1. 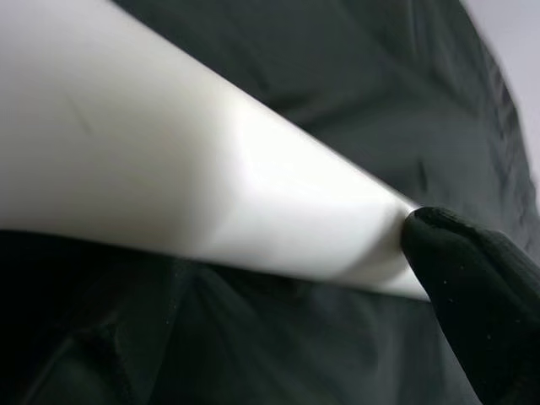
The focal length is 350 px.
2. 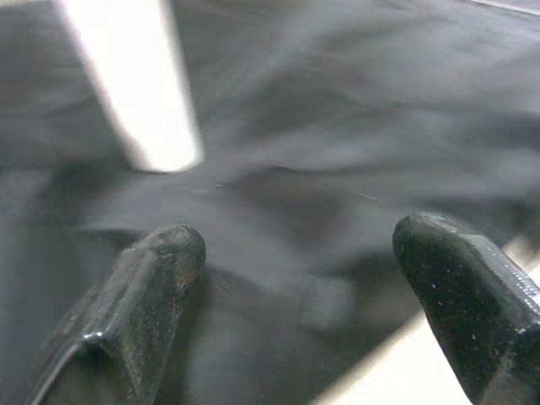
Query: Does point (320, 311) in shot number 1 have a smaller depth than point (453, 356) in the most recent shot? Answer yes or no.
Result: no
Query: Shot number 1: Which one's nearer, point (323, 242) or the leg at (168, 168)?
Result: the leg at (168, 168)
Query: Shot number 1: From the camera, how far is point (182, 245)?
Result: around 65 millimeters
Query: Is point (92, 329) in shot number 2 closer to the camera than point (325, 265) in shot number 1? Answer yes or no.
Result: yes
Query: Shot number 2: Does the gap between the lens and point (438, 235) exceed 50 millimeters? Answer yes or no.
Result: yes
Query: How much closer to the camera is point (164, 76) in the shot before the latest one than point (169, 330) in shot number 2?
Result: 22 millimeters
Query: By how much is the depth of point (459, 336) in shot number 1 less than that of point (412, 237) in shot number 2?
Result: 22 millimeters
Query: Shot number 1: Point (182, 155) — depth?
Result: around 58 millimeters
